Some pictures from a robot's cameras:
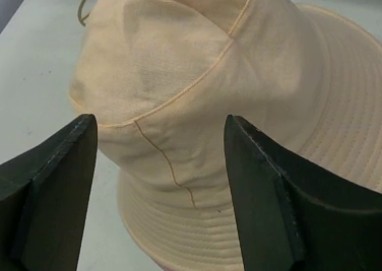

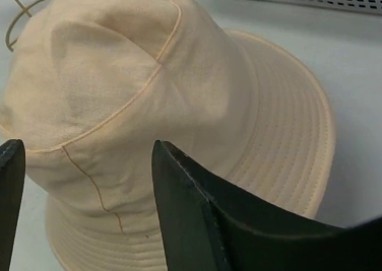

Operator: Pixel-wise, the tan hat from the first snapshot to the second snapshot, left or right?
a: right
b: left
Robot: b: left
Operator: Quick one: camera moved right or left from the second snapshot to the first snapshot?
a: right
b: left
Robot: b: left
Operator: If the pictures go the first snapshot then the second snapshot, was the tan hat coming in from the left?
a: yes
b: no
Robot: b: no
